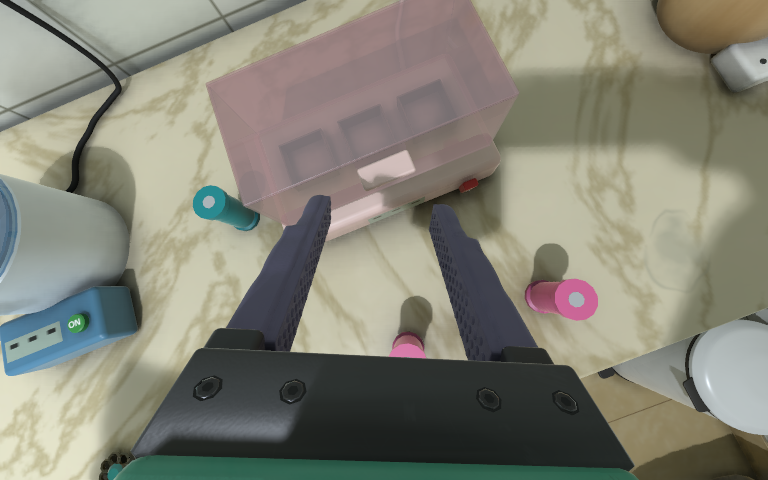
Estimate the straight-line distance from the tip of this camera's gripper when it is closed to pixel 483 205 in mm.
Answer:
175

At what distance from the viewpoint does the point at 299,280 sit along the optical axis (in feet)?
0.325

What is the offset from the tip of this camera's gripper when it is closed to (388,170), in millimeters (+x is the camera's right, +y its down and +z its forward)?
(5, -35, 43)

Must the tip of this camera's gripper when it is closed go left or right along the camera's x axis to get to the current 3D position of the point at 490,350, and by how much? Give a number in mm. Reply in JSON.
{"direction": "right", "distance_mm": 31}

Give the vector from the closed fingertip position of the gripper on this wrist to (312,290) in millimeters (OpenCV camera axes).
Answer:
(-74, 68, 141)

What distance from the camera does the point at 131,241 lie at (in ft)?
1.105

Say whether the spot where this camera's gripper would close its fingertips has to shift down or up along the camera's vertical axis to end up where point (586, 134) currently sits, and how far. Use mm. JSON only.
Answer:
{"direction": "up", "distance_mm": 95}

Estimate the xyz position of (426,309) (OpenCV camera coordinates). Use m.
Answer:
(0.043, 0.070, 0.295)

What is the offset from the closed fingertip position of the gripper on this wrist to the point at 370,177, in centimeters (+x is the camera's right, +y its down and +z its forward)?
(-0.8, -3.0, 4.4)

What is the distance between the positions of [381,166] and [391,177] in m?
0.011

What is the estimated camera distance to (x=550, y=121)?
31.3 cm

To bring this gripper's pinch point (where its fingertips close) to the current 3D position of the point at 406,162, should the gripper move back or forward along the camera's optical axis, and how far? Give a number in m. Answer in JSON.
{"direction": "forward", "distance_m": 0.043}

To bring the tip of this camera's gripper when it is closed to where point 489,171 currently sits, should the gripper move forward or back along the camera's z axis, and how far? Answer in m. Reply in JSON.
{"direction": "forward", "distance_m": 0.118}

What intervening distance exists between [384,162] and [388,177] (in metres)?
0.012

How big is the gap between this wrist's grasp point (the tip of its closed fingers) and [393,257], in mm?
143

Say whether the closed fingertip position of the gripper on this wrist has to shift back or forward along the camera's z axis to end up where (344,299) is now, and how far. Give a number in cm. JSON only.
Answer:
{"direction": "forward", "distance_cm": 13.7}

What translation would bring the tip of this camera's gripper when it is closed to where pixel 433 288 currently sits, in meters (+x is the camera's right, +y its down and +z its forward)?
(0.052, 0.064, 0.130)

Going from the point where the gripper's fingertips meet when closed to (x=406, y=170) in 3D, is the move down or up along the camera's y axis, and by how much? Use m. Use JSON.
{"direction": "up", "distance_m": 0.034}

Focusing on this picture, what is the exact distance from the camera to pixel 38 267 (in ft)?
0.841

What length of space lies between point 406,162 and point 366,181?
0.032m
